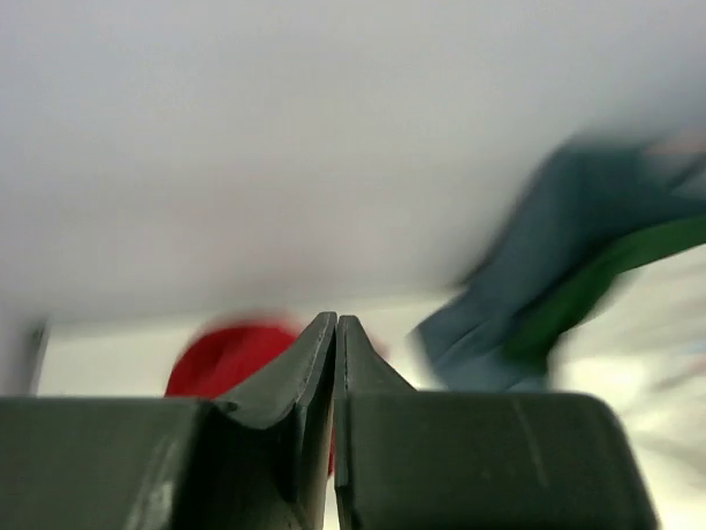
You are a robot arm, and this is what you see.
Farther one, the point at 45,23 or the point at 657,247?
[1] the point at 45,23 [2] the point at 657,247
2
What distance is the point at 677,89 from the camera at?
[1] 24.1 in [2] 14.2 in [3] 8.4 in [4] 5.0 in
1
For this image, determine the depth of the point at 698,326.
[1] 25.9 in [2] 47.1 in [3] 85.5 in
1
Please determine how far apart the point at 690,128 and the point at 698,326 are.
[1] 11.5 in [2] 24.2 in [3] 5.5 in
1
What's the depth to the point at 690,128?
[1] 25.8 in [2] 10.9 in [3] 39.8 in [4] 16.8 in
1
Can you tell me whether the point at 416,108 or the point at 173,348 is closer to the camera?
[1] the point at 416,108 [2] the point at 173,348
1
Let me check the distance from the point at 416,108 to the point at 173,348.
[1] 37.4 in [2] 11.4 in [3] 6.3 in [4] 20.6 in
4
